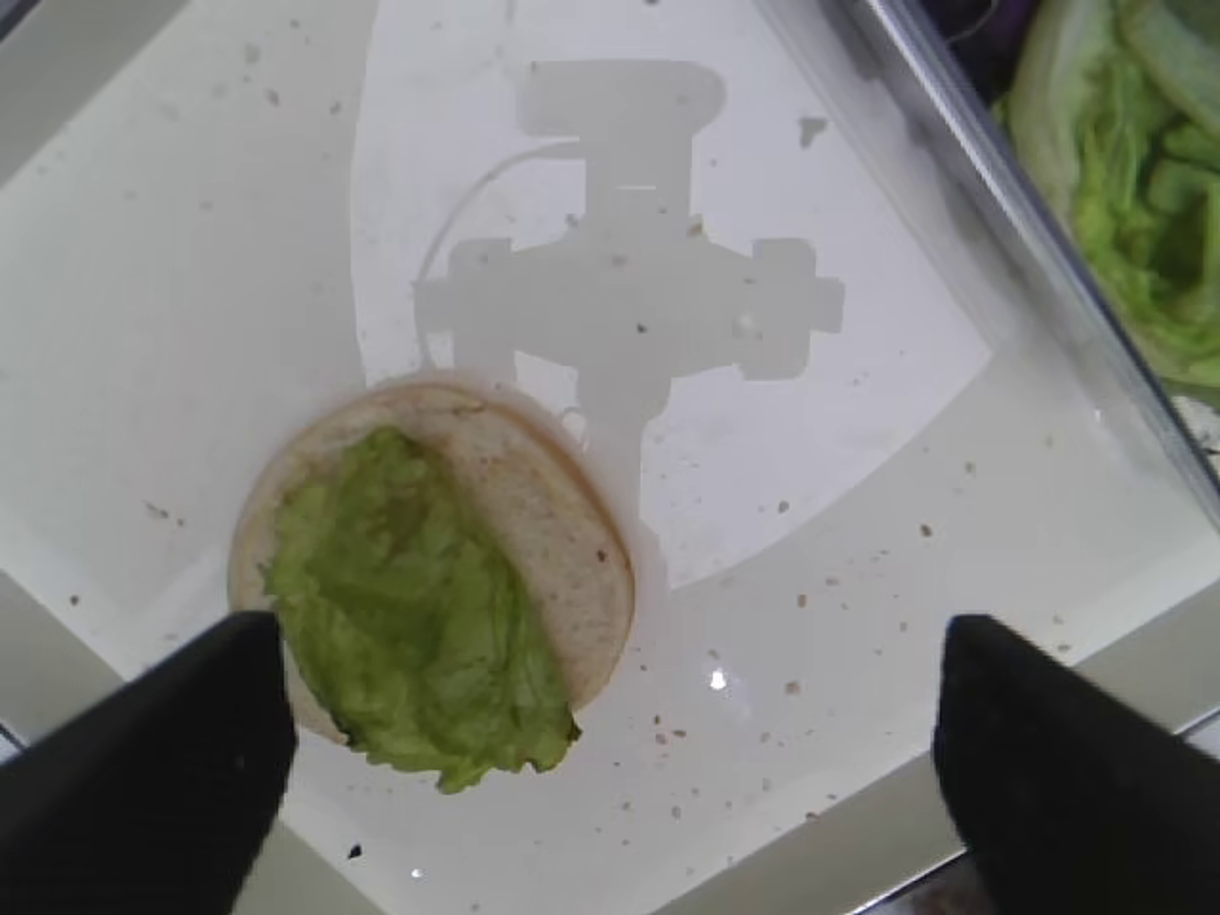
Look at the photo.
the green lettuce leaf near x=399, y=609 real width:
2.0 in
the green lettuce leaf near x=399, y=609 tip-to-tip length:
3.0 in
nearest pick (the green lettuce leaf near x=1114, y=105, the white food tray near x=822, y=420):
the green lettuce leaf
